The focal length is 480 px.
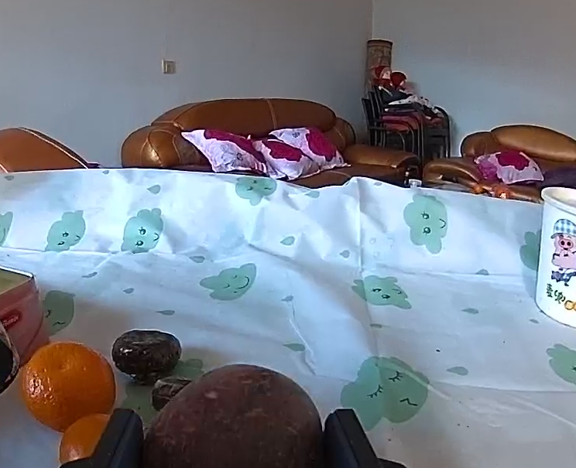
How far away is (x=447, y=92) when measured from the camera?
431.7cm

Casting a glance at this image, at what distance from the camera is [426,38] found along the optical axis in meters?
4.348

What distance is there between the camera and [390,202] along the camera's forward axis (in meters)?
0.470

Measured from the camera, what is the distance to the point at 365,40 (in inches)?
182.91

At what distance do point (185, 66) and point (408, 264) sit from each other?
3.009 metres

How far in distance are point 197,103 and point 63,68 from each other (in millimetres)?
1011

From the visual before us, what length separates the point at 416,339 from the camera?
0.303 metres

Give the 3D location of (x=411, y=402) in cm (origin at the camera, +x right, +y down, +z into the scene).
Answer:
(6.5, 8.4, 22.8)

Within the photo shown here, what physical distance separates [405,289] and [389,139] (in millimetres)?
4051

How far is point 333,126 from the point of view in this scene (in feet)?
12.777

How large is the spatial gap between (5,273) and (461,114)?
4.572m

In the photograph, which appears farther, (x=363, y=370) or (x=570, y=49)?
(x=570, y=49)

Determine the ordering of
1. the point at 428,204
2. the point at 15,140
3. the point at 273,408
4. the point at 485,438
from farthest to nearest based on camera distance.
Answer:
the point at 15,140 → the point at 428,204 → the point at 485,438 → the point at 273,408

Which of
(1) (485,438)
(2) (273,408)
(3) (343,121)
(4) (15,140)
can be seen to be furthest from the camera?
(3) (343,121)

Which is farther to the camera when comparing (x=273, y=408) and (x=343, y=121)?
(x=343, y=121)

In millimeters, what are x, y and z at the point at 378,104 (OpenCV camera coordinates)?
(871, -1236, 4338)

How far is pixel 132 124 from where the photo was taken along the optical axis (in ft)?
9.386

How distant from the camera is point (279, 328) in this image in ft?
1.032

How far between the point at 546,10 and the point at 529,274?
170.53 inches

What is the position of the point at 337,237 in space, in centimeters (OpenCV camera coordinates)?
(4.8, 0.3, 45.3)

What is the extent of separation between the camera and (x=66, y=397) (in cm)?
18.9

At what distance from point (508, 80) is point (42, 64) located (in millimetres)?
3771
